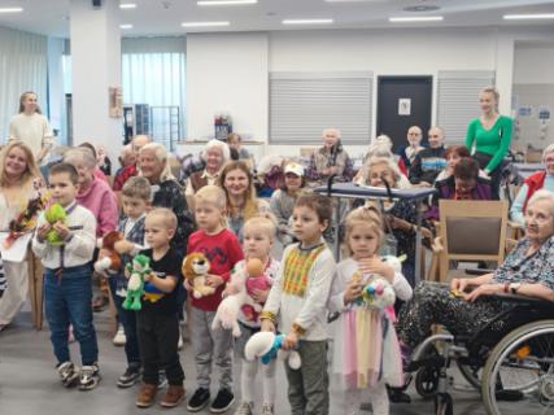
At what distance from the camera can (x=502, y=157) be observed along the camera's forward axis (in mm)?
6448

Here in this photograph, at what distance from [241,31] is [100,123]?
15.6ft

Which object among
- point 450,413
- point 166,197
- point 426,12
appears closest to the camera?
point 450,413

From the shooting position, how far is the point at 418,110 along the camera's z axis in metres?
13.2

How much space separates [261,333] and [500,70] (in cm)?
1095

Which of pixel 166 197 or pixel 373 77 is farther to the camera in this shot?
pixel 373 77

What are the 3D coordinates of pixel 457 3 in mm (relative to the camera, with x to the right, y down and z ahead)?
(2345, -2667, 10017)

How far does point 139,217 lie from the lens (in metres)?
3.76

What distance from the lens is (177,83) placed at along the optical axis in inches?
546

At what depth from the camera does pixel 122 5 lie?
977cm

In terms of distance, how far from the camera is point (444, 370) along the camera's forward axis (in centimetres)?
329

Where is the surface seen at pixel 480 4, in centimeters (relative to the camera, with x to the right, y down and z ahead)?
(267, -267, 1012)

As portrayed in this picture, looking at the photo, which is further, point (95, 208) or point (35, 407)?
point (95, 208)

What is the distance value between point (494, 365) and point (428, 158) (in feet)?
14.4

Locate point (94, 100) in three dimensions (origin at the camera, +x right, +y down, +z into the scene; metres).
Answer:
(-2.21, -1.29, 8.96)

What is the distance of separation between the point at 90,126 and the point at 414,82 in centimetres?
627

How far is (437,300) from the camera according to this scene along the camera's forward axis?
3390 mm

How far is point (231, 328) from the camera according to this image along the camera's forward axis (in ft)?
10.3

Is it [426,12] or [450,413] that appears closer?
[450,413]

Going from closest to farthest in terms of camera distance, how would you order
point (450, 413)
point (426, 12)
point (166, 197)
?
point (450, 413) → point (166, 197) → point (426, 12)

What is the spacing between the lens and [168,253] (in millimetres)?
3428

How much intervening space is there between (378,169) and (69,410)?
7.30 feet

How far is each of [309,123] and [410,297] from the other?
10240 mm
